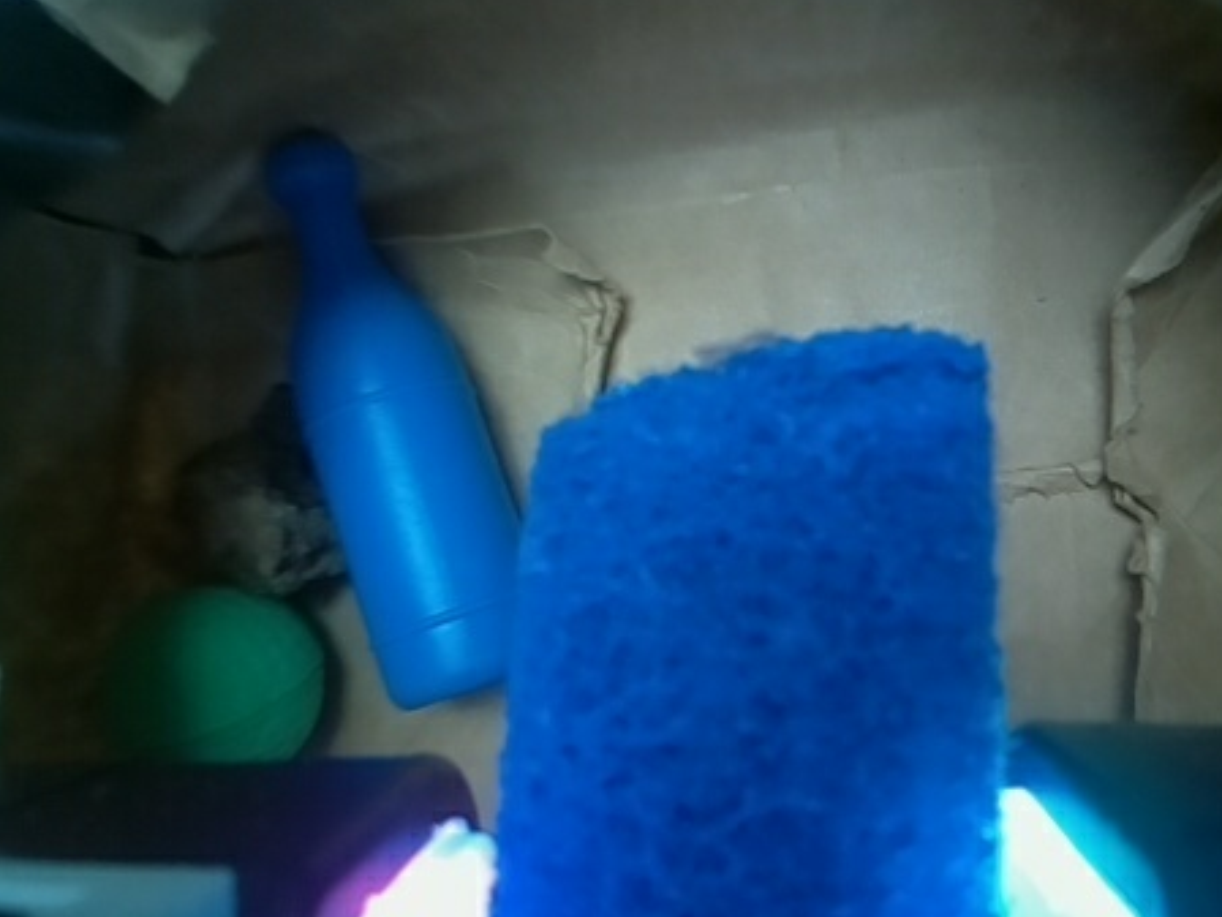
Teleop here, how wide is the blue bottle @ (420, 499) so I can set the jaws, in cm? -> Roughly 3.1 cm.
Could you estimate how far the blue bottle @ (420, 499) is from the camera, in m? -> The blue bottle @ (420, 499) sits about 0.156 m away.
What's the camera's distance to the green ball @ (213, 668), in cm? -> 15.9 cm or so.
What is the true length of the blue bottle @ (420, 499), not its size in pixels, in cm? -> around 10.8 cm
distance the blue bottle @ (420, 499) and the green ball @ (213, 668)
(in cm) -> The distance is about 5.0 cm.
